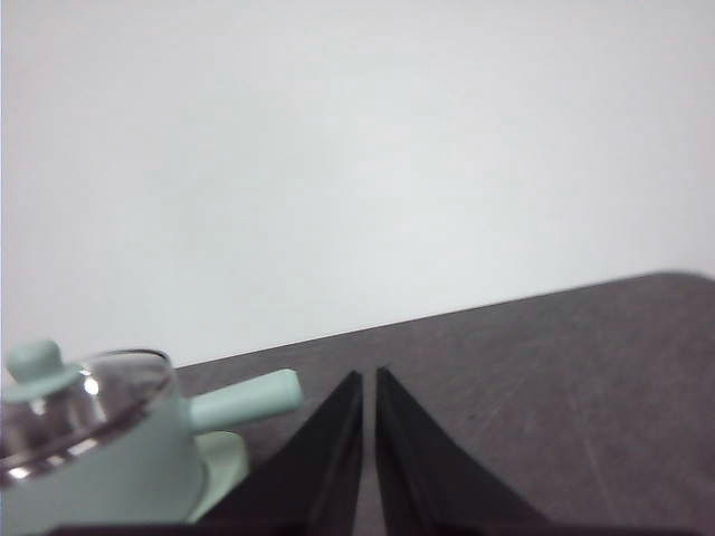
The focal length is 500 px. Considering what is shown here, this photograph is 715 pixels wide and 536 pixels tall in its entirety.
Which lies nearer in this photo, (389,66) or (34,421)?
(34,421)

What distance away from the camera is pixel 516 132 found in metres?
0.70

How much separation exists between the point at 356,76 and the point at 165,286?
41.4 centimetres

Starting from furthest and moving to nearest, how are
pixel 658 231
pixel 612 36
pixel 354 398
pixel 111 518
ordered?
pixel 658 231 → pixel 612 36 → pixel 111 518 → pixel 354 398

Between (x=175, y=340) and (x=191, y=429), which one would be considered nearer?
(x=191, y=429)

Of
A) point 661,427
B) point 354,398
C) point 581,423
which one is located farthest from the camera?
point 581,423

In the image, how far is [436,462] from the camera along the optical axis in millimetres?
80

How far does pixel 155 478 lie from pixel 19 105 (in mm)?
628

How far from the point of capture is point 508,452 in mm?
422

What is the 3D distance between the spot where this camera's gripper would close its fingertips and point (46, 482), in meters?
0.25

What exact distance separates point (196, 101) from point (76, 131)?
0.18 meters

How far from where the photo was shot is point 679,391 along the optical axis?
17.99 inches

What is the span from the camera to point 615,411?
44.7 cm

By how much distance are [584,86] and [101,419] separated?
678 mm

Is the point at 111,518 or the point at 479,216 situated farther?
the point at 479,216

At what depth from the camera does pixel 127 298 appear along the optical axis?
0.76 metres

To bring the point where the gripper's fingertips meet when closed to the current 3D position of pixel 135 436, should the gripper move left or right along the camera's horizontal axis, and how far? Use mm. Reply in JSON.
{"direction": "left", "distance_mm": 141}

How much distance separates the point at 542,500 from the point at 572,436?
8.2 cm

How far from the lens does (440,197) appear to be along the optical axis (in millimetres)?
721

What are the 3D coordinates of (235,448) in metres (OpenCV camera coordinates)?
(-0.107, 0.149, 0.413)

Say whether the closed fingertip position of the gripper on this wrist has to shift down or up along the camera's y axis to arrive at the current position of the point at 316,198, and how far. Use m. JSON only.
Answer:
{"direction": "up", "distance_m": 0.128}

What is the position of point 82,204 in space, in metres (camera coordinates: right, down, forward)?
(-0.411, -0.089, 0.732)

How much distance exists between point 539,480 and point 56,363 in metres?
0.35

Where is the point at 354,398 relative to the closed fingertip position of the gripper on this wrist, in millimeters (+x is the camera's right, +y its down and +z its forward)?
(-3, -2, -18)

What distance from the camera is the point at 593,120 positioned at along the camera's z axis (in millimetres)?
691

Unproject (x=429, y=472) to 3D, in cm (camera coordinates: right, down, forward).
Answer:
(1.0, 3.2, 7.7)

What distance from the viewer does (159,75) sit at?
68.8 centimetres
